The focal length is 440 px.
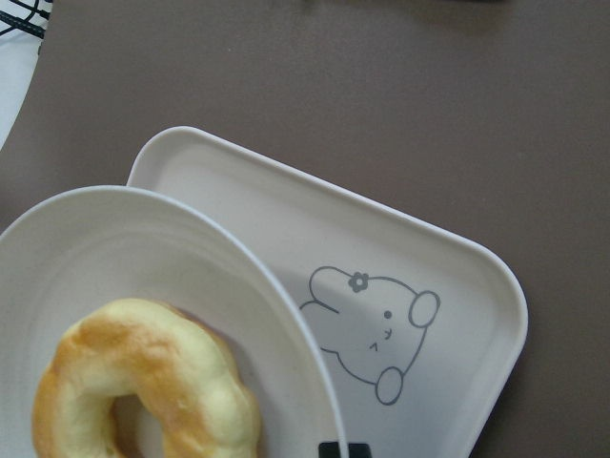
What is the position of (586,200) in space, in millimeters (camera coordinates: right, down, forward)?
(117, -11, 184)

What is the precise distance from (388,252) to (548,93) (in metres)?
0.098

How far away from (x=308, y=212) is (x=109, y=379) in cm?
11.7

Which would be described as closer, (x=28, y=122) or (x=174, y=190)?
(x=174, y=190)

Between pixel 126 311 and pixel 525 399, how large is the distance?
0.173m

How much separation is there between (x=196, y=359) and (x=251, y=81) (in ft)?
0.498

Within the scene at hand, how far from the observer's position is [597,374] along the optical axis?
182 millimetres

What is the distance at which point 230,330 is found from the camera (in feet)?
0.602

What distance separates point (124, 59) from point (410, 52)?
0.580 feet

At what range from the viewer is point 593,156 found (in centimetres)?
18.3

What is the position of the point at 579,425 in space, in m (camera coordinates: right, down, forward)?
(0.115, 0.083, 0.184)

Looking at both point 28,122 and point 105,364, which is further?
point 28,122

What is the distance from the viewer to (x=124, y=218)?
18.8cm

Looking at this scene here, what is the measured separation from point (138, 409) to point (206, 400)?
52mm

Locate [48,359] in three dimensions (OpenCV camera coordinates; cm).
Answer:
(-12.5, 6.4, 21.2)

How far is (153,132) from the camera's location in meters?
0.266

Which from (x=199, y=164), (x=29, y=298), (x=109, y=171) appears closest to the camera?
(x=29, y=298)

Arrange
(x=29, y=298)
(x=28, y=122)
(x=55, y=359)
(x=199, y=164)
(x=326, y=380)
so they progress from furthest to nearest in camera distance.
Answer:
(x=28, y=122) > (x=199, y=164) > (x=29, y=298) > (x=55, y=359) > (x=326, y=380)

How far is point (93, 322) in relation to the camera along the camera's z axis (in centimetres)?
17.7

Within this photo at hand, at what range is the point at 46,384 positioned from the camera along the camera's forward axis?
18.6 cm

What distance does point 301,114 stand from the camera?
0.231 metres

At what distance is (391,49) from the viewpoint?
214 mm

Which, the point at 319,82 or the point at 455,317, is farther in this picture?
the point at 319,82
